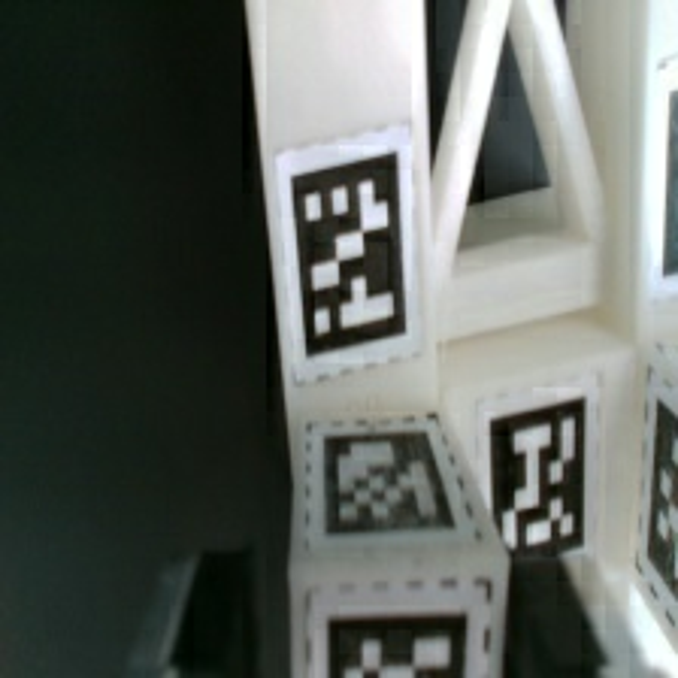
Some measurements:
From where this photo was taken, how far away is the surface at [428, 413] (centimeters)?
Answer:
9.0 centimeters
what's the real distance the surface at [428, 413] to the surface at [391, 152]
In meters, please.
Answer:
0.028 meters
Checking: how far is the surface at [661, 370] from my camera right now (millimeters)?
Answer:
85 millimeters
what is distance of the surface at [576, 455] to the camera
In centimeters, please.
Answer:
9.3 centimeters
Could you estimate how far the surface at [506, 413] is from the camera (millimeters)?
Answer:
91 millimeters
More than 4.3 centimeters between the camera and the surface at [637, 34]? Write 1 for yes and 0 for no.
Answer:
1
